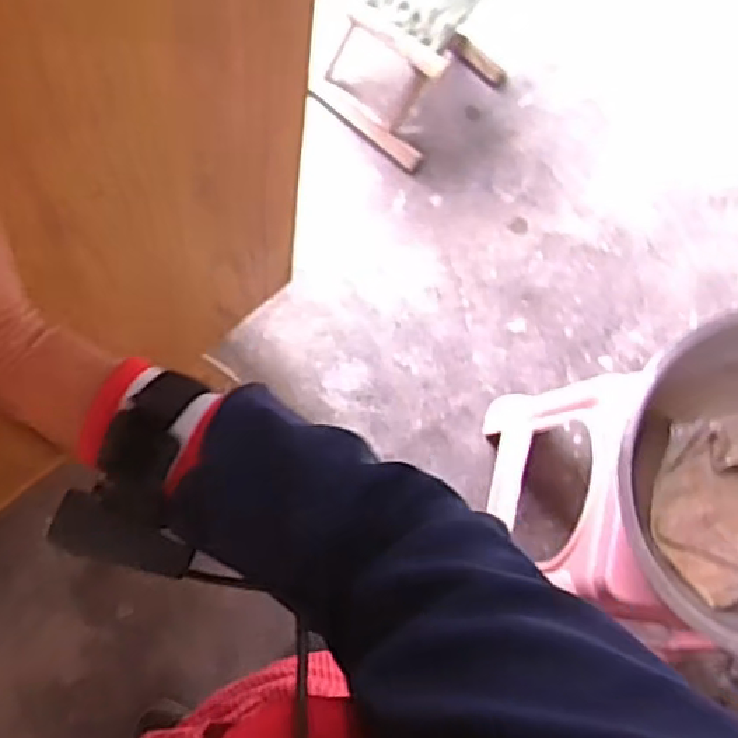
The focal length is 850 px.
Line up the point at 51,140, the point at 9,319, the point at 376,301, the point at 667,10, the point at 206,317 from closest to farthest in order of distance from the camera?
1. the point at 9,319
2. the point at 51,140
3. the point at 206,317
4. the point at 376,301
5. the point at 667,10

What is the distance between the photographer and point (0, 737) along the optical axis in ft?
3.898

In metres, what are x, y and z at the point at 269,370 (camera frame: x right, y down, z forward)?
(-0.156, 0.005, 1.351)

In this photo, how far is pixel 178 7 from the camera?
0.543 m

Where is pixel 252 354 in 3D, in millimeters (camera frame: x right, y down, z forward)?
(-183, -19, 1355)

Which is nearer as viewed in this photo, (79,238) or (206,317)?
(79,238)

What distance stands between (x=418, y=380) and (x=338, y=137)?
16.06 inches

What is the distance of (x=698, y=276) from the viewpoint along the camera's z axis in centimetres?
149.4

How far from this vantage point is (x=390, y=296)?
1.436 metres

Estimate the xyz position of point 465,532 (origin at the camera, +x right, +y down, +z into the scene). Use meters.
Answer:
(0.042, 0.072, 0.366)

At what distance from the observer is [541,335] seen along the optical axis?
56.63 inches

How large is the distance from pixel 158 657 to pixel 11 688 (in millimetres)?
213

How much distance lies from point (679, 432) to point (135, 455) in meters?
0.699

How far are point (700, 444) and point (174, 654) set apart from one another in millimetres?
812

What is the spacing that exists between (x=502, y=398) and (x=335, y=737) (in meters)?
1.079

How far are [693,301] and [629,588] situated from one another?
29.64 inches

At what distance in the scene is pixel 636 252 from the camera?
1.491 m

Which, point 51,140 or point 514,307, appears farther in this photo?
point 514,307

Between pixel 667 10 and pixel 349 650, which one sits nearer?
pixel 349 650

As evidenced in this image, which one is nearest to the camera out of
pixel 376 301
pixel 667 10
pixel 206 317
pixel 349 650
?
pixel 349 650

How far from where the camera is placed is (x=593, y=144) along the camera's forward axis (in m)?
1.573

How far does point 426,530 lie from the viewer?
1.211 feet

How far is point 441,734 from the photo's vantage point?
0.882 ft
